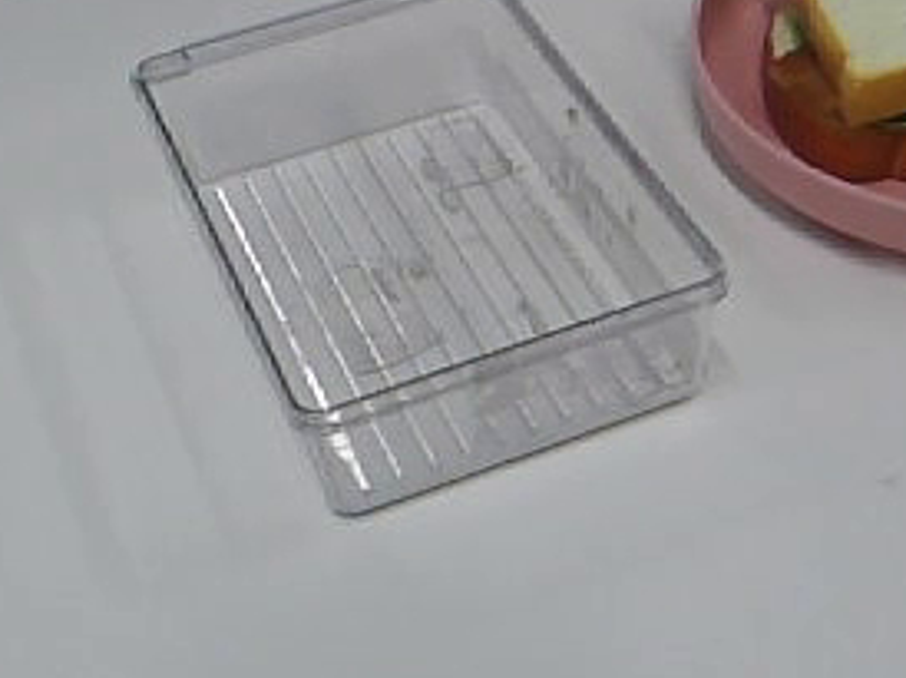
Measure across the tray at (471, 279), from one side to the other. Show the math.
Real size ≈ 13.7 cm
Edges: (243, 309), (621, 133)
Size in pixels = √((621 − 243)² + (309 − 133)²) = 417 px
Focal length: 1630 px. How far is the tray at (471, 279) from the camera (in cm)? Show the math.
Distance = focal length × real size / size in pixels = 1630 × 13.7 / 417 = 53.6 cm
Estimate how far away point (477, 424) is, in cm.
47.5
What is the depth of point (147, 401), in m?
0.514
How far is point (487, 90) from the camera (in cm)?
60.7
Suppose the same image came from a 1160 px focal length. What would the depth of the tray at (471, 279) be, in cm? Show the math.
Distance = focal length × real size / size in pixels = 1160 × 13.7 / 417 = 38.1 cm
